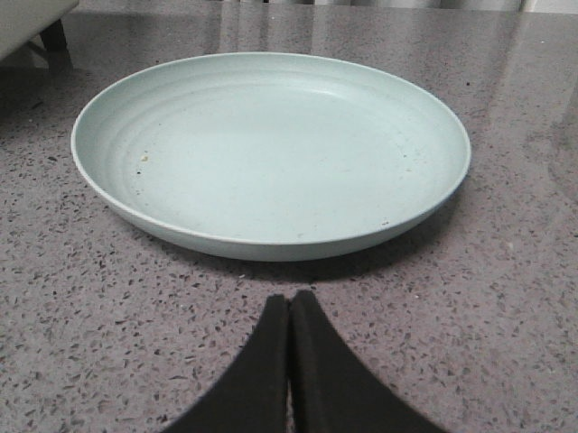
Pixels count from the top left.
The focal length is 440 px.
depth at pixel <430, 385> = 15.2 cm
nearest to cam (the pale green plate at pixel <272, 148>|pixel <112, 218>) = pixel <112, 218>
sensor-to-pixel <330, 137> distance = 27.8 cm
